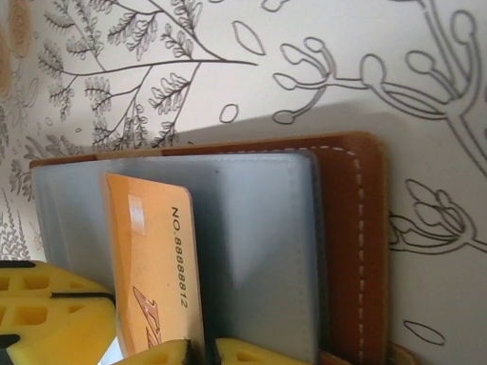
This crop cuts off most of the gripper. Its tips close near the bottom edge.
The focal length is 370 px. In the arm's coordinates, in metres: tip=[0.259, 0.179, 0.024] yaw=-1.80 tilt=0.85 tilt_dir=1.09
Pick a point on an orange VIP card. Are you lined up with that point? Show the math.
Orange VIP card: at (151, 213)
Where the gripper would land if lowered straight down: (203, 355)
Gap right in the picture ≈ -0.016 m
Gap up in the picture ≈ 0.034 m
Picture right, in the arm's axes = (cos(yaw), sin(yaw)) = (cos(-1.80), sin(-1.80)) = (-0.227, -0.974)
Picture up, in the arm's axes = (-sin(yaw), cos(yaw)) = (0.974, -0.227)
Move = gap right × picture right + gap up × picture up = -0.016 × (-0.227, -0.974) + 0.034 × (0.974, -0.227) = (0.037, 0.008) m
Goal = tip + move = (0.259, 0.179) + (0.037, 0.008) = (0.296, 0.187) m
Length of the move = √(0.037² + 0.008²) = 0.038 m
Lined up (within 0.02 m)? 0.038 ≥ 0.02, so no
